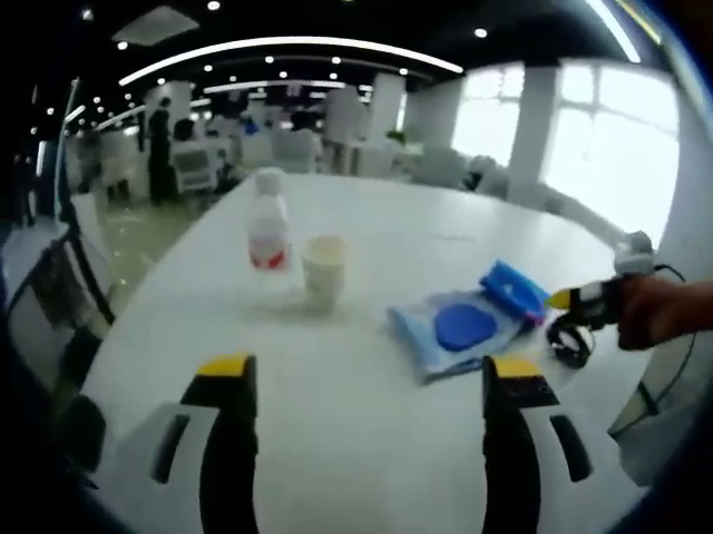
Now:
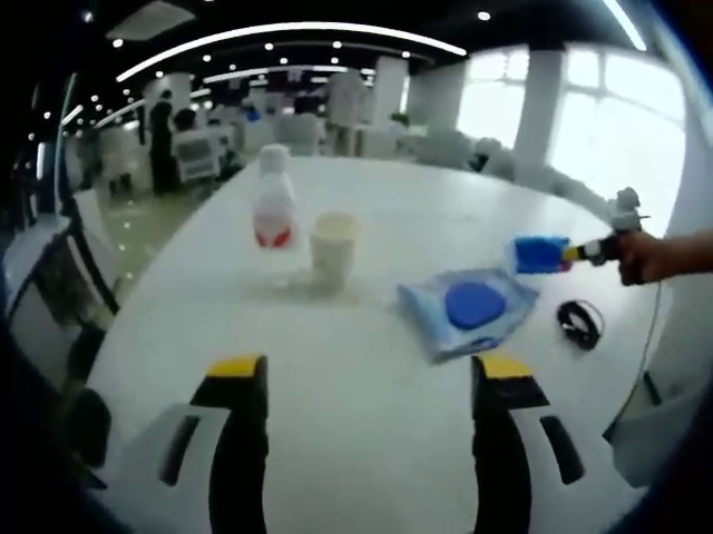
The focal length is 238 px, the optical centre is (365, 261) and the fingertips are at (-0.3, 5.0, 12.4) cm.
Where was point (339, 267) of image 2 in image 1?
[330, 290]
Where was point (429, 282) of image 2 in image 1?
[420, 304]
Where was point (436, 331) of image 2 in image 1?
[425, 353]
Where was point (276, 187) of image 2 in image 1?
[271, 210]
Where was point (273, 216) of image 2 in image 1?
[267, 239]
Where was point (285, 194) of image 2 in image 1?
[279, 217]
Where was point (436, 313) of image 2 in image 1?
[425, 335]
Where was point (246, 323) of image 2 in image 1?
[240, 340]
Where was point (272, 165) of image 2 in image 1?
[267, 188]
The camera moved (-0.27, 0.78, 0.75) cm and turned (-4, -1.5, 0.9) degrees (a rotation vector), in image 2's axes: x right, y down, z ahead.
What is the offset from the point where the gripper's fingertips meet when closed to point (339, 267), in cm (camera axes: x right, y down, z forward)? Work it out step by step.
Same point in image 1: (330, 290)
Lens distortion: small
With the camera's turn undone = (330, 290) rotated by (4, 1.5, -0.9) degrees = (337, 274)
Disparity in y = 274 - 267 = 7 px, too small to triangulate
Depth by eye ≈ 28.6 cm
Right of the camera = (x - centre x) × depth / focal length = (339 - 365) × 28.6 / 238 = -3.1 cm
Down from the camera = (y - centre y) × depth / focal length = (267 - 261) × 28.6 / 238 = 0.7 cm
Offset = (right, down, depth) - fingertips = (-3.1, 0.7, 28.6) - (-0.3, 5.0, 12.4) = (-2.8, -4.3, 16.2) cm
Between the fingers? no
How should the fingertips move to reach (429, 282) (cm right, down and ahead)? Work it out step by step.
Same point in image 1: (420, 304)
Lens distortion: small
With the camera's turn undone = (420, 304) rotated by (4, 1.5, -0.9) degrees = (427, 286)
Disparity in y = 286 - 282 = 4 px, too small to triangulate
Depth by eye ≈ 32.2 cm
Right of the camera ≈ 8.9 cm
Down from the camera ≈ 2.9 cm
Offset = (right, down, depth) - fingertips = (8.9, 2.9, 32.2) - (-0.3, 5.0, 12.4) = (9.2, -2.1, 19.8) cm
Between the fingers? no
